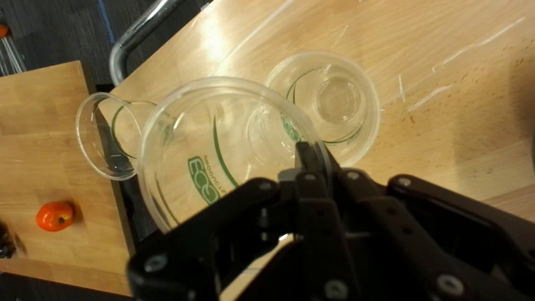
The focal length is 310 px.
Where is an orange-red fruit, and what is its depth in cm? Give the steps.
Position in the image: (55, 216)
Opposite edges: (54, 201), (57, 231)
Size in pixels = sqrt((57 - 54)^2 + (231 - 201)^2) = 30 px
Real size: about 7.3 cm
Depth = focal length * real size / size in pixels = 310 * 7.3 / 30 = 75.4 cm
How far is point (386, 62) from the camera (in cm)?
30.8
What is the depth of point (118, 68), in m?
0.468
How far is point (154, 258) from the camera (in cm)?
8.3
